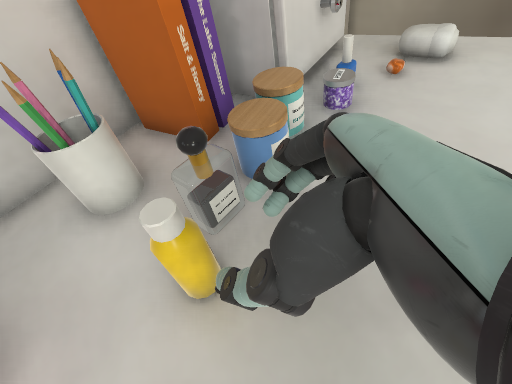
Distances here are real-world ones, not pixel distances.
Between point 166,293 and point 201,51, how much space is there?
27.5 centimetres

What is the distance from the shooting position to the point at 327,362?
0.17 meters

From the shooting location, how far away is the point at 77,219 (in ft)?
1.01

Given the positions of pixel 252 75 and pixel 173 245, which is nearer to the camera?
pixel 173 245

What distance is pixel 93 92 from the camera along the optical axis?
38.0 centimetres

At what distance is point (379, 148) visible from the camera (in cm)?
7.8

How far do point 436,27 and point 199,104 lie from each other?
405mm

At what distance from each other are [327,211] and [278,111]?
0.21 m

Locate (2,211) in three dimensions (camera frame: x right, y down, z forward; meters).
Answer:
(-0.321, 0.025, 0.333)

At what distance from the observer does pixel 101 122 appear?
269mm

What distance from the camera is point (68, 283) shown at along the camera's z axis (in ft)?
0.82

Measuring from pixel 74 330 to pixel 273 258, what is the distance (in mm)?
220

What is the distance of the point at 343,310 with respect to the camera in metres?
0.20

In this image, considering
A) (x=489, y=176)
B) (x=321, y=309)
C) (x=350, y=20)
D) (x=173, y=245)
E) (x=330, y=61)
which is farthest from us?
(x=350, y=20)

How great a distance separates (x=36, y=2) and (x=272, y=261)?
410 mm

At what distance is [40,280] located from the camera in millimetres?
257

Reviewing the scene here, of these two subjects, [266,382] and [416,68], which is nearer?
[266,382]

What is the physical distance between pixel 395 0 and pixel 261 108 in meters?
1.19

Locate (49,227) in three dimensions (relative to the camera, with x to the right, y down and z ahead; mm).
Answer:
(-241, 41, 307)

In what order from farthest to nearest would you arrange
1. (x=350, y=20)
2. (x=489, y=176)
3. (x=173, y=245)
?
(x=350, y=20), (x=173, y=245), (x=489, y=176)

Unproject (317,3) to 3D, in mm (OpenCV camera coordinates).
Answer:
(94, -287, 401)

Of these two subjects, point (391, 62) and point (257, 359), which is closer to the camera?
point (257, 359)

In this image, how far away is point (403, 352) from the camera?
0.564 feet
